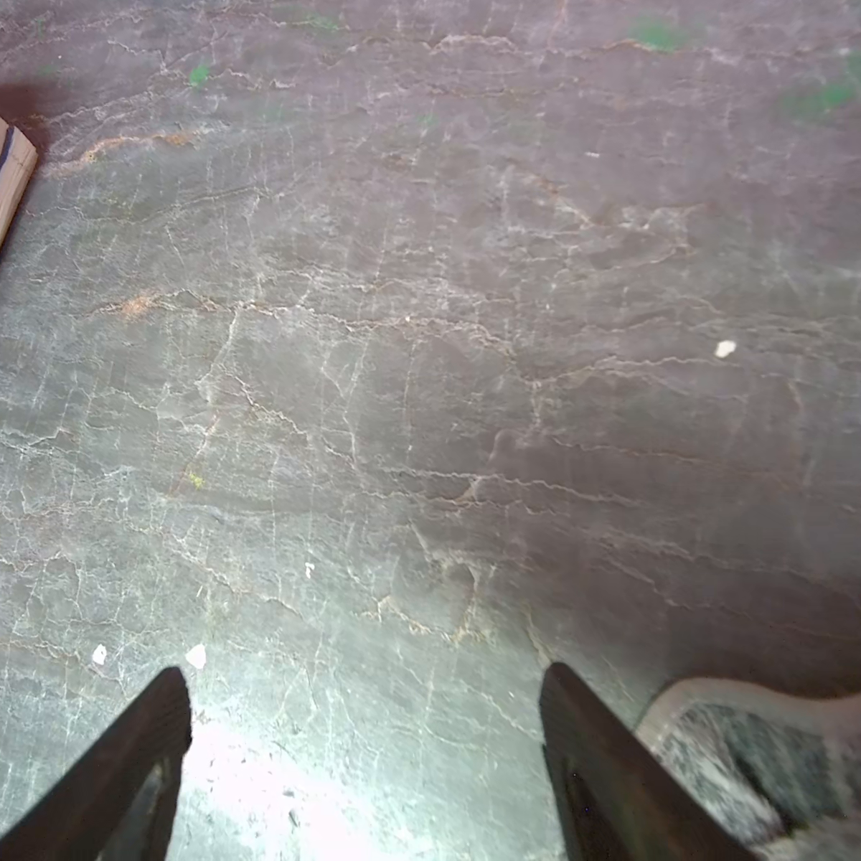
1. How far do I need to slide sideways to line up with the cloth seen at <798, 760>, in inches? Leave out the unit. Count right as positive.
5.0
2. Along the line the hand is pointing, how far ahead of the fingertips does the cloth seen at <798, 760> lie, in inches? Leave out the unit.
0.9
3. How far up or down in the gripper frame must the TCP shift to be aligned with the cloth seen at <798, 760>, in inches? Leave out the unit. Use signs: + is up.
-2.2
